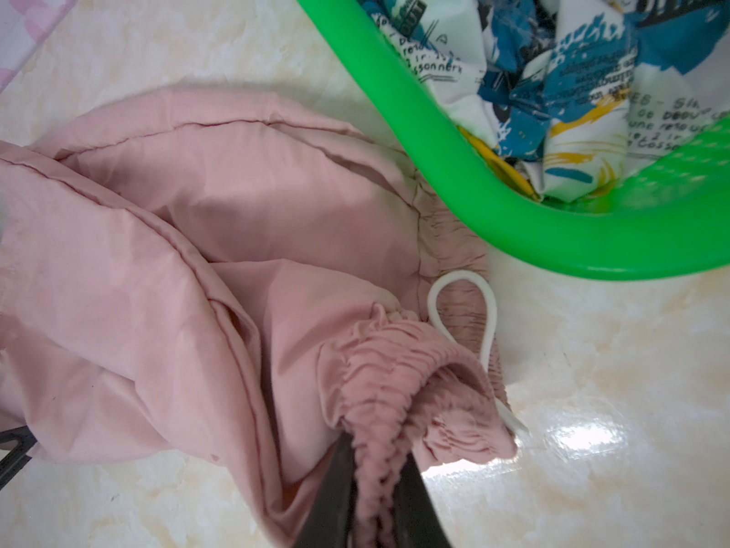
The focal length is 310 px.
How far back from the lens is the point at 244,20?
=> 245 millimeters
So how far away from us is the point at 552,524 in this picture?
=> 183 millimeters
Say the depth of the point at 634,239.
=> 88 millimeters
Tell me the distance from the viewpoint to the point at 695,414.
=> 156 millimeters
At what distance from the camera does the point at 308,59 appear?
=> 226 millimeters
Could you work out the distance between the point at 308,59 and the point at 634,239?
=> 229 millimeters
